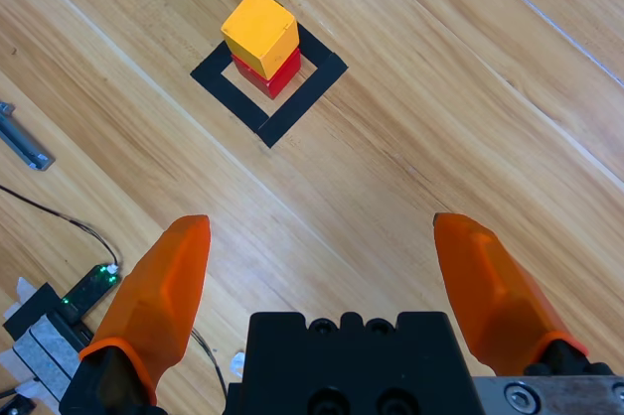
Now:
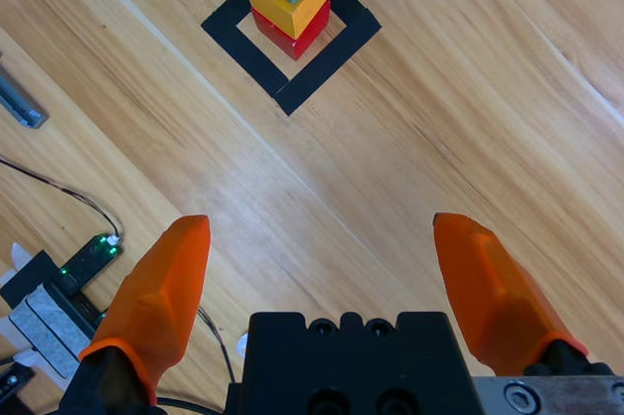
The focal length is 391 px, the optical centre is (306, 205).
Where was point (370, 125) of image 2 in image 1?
[343, 152]
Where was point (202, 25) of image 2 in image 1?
[191, 74]
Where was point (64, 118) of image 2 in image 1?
[68, 160]
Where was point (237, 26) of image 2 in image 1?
[222, 73]
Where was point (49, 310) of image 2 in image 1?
[51, 338]
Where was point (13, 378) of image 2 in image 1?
[14, 411]
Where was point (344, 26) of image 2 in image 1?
[315, 68]
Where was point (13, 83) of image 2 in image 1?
[24, 132]
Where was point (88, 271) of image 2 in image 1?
[89, 300]
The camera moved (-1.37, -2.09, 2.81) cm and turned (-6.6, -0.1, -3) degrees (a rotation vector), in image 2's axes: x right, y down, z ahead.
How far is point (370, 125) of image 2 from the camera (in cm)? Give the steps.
Match in image 1: (343, 152)
Lens distortion: small
With the camera's turn undone = (343, 152) rotated by (6.6, 0.1, 3) degrees = (349, 107)
Parallax in x = 349 - 370 = -21 px
Pixels from centre = 349 - 306 = 43 px
Depth = (focal length · move right - pixels from centre · move ahead) / parallax = (391 · (-1.37) - 43 · 2.81) / (-21) = (-535.67 - 120.83) / (-21) = -656.5 / (-21) = 31.3 cm
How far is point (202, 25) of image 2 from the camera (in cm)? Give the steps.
Match in image 1: (191, 74)
Lens distortion: small
With the camera's turn undone = (191, 74) rotated by (6.6, 0.1, 3) degrees = (195, 16)
Parallax in y = 16 - 25 = -9 px, too small to triangulate
Depth ≈ 31.0 cm
